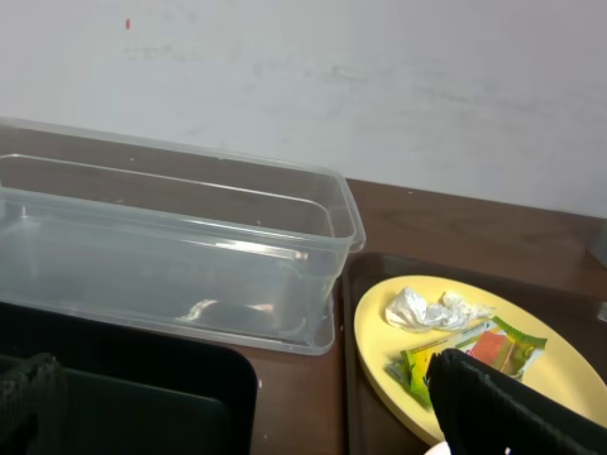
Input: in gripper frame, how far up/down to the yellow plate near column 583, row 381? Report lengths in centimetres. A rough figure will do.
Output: 17 centimetres down
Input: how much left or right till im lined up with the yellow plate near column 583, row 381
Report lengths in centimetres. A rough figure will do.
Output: 25 centimetres right
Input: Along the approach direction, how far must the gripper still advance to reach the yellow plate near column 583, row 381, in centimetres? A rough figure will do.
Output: About 15 centimetres
